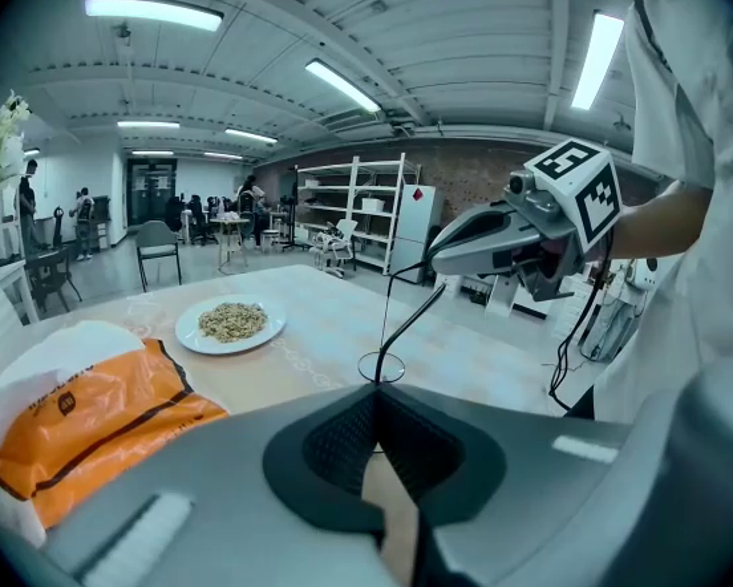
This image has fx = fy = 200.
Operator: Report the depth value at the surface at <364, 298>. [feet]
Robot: approx. 1.3 feet
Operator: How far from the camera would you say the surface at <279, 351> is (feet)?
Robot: approx. 0.7 feet
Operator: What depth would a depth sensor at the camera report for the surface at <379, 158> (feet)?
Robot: approx. 11.8 feet
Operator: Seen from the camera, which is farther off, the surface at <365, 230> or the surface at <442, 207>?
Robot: the surface at <365, 230>
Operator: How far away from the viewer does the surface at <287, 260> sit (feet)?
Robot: approx. 11.3 feet
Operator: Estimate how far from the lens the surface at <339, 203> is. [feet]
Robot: approx. 13.6 feet
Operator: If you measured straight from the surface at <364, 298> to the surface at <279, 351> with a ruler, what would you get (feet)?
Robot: approx. 0.7 feet
